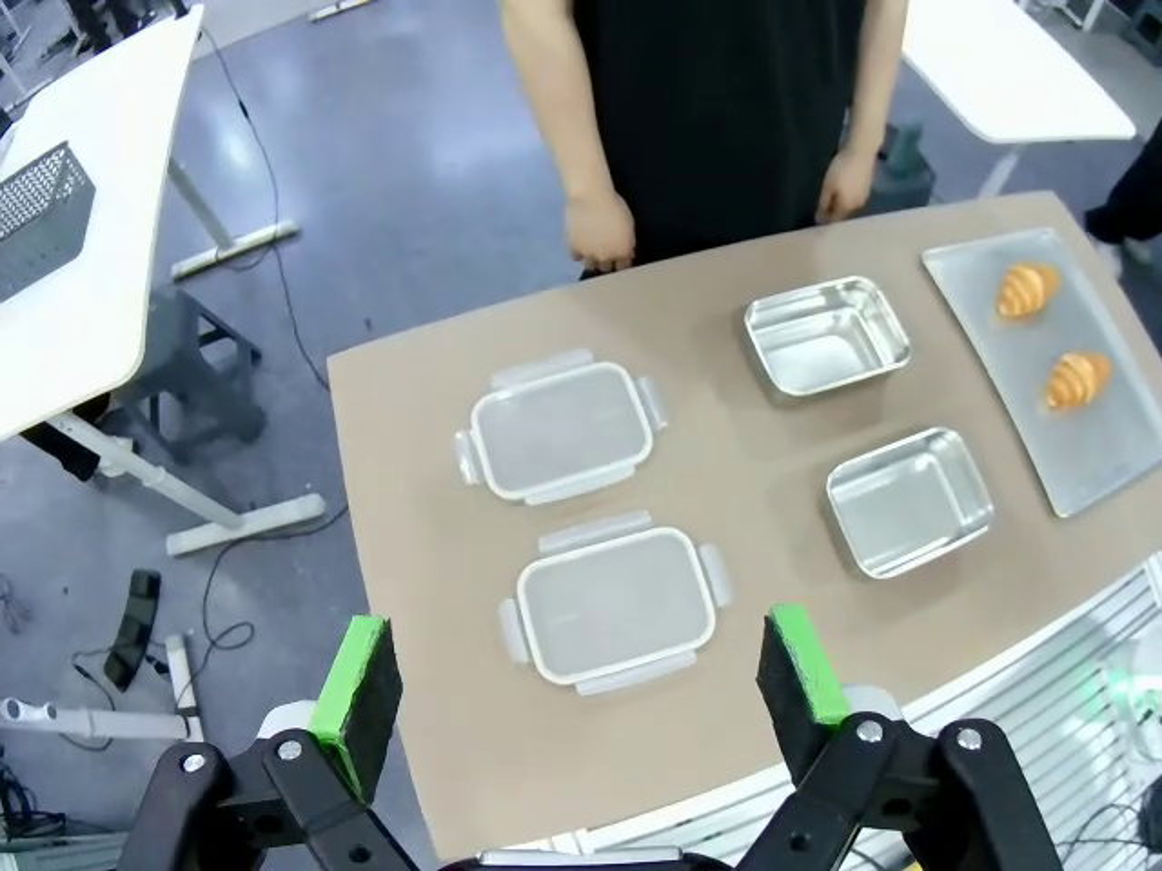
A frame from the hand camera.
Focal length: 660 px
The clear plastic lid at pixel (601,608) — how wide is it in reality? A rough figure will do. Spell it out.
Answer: thirteen centimetres
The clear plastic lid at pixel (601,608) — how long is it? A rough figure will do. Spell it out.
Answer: nineteen centimetres
